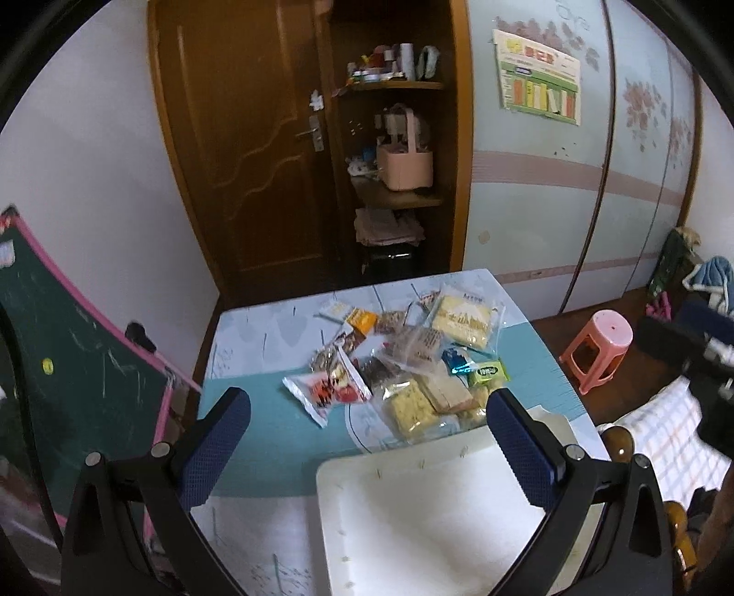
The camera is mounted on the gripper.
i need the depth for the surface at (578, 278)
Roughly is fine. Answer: 123 centimeters
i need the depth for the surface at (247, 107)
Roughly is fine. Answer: 103 centimeters
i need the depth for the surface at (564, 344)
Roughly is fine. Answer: 125 centimeters
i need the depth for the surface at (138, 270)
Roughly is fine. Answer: 89 centimeters
